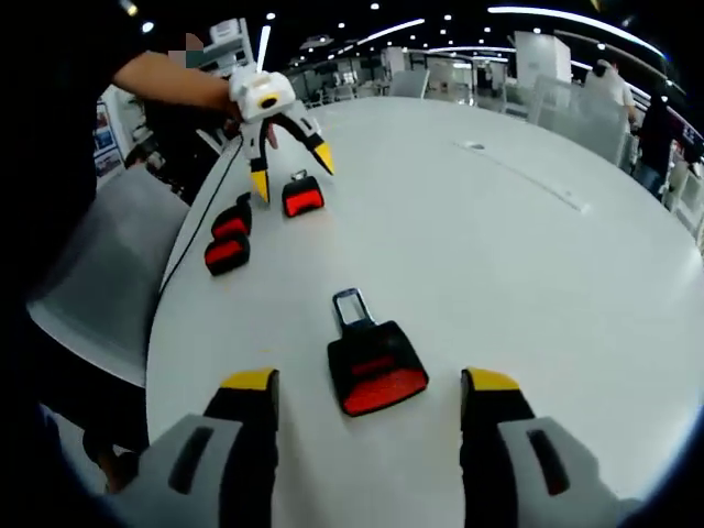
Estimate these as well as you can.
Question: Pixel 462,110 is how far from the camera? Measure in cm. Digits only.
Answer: 73.8

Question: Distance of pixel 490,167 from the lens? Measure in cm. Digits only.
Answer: 31.5

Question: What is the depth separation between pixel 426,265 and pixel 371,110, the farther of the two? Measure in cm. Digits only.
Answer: 65.8

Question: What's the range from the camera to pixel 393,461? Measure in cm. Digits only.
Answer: 9.4

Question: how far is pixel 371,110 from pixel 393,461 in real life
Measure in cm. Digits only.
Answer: 110.2

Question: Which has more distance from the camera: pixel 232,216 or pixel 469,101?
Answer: pixel 469,101

